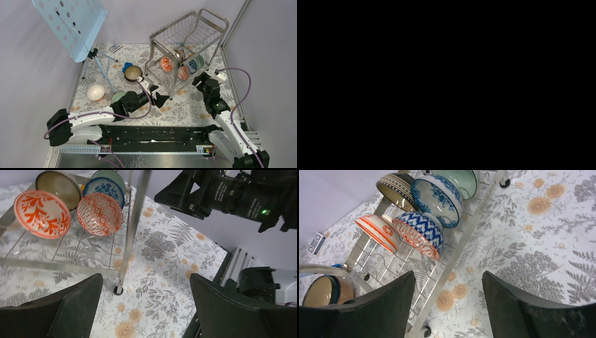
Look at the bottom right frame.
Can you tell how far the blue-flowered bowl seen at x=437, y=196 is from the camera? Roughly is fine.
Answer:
0.34 m
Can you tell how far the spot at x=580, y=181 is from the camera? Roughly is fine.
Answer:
0.29 m
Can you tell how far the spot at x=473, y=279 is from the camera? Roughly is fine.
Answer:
0.32 m
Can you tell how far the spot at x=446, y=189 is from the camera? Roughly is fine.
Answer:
0.25 m
